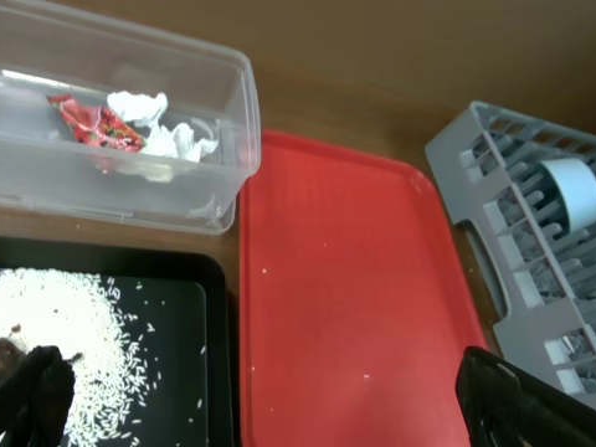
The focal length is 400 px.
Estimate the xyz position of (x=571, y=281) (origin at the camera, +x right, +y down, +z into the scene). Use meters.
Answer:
(0.375, 0.080, 0.581)

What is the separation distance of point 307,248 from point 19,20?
386mm

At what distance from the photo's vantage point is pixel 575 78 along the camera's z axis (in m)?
0.79

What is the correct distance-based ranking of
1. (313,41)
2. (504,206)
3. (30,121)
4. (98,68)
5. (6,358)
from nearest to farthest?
1. (6,358)
2. (30,121)
3. (98,68)
4. (504,206)
5. (313,41)

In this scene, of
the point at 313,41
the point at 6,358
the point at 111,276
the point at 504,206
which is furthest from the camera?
the point at 313,41

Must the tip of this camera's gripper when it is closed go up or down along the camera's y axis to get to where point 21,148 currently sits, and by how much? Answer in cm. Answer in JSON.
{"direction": "up", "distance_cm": 9.3}

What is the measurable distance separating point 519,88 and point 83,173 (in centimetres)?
79.1

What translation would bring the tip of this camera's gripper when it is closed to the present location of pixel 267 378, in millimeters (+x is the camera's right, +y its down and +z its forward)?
(-20, 109, 276)

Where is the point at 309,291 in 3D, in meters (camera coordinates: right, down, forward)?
(0.012, 0.074, 0.440)

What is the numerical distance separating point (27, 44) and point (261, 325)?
386 millimetres

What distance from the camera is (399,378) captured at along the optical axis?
16.84 inches

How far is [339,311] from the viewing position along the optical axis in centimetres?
44.3

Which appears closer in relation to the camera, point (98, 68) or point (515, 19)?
point (98, 68)

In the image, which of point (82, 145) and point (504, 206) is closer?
point (82, 145)

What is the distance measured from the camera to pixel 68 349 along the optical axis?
0.31 m

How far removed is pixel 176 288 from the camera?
379mm

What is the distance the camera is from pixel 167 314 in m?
0.36

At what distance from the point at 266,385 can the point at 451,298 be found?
274 mm

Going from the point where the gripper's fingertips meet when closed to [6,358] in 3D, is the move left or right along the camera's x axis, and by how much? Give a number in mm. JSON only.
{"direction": "left", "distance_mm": 203}

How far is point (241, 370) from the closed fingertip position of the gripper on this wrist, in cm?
27.6

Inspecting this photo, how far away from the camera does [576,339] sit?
0.45 m

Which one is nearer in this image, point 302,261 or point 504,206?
point 302,261

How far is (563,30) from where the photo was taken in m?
0.70

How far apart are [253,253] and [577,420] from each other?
383mm

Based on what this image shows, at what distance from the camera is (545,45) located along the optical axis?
721 mm

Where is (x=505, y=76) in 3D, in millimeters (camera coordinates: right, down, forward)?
(379, -269, 766)

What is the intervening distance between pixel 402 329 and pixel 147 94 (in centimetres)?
41.2
